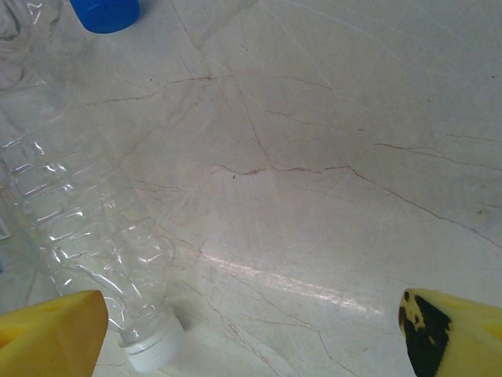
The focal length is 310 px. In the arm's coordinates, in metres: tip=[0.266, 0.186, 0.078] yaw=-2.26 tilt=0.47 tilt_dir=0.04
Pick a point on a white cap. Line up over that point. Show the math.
White cap: pixel (152, 353)
Going straight down, the gripper lands at: (294, 244)
Error right in the picture ≈ -0.070 m
Error up in the picture ≈ -0.058 m
Picture right, in the arm's axes = (cos(yaw), sin(yaw)) = (cos(-2.26), sin(-2.26)) = (-0.636, -0.772)
Picture up, in the arm's axes = (-sin(yaw), cos(yaw)) = (0.772, -0.636)
Move = error right · picture right + error up · picture up = -0.070 · (-0.636, -0.772) + (-0.058) · (0.772, -0.636) = (0.000, 0.091) m
New position = tip + move = (0.266, 0.186) + (0.000, 0.091) = (0.266, 0.277) m
Distance to move = √(0.000² + 0.091²) = 0.091 m
Lined up already (within 0.02 m)? 0.091 ≥ 0.02, so no
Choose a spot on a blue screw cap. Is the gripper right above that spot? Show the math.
Blue screw cap: pixel (102, 16)
Going straight down, the gripper lands at: (294, 244)
Error right in the picture ≈ -0.086 m
Error up in the picture ≈ 0.113 m
Picture right, in the arm's axes = (cos(yaw), sin(yaw)) = (cos(-2.26), sin(-2.26)) = (-0.636, -0.772)
Picture up, in the arm's axes = (-sin(yaw), cos(yaw)) = (0.772, -0.636)
Move = error right · picture right + error up · picture up = -0.086 · (-0.636, -0.772) + 0.113 · (0.772, -0.636) = (0.142, -0.005) m
New position = tip + move = (0.266, 0.186) + (0.142, -0.005) = (0.408, 0.181) m
Distance to move = √(0.142² + (-0.005)²) = 0.142 m
Lined up (within 0.02 m)? 0.142 ≥ 0.02, so no
